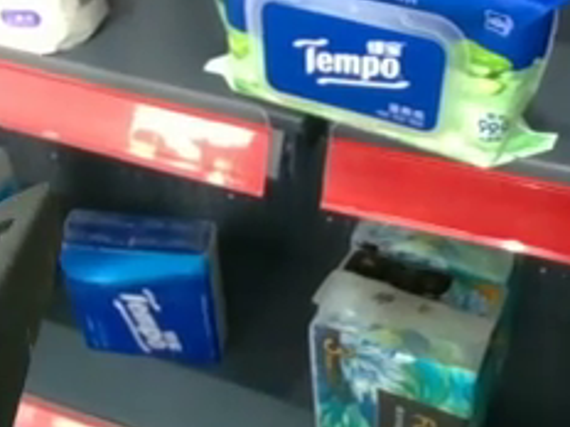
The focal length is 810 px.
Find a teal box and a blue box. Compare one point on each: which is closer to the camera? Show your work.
Teal box: pixel (406, 352), depth ≈ 54.9 cm
Blue box: pixel (138, 261), depth ≈ 66.6 cm
Comparison: 54.9 < 66.6
Closer: teal box
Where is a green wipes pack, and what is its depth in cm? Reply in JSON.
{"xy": [391, 40], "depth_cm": 36.0}
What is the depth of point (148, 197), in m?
0.874
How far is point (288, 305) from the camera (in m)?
0.788
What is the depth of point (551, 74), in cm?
45.0
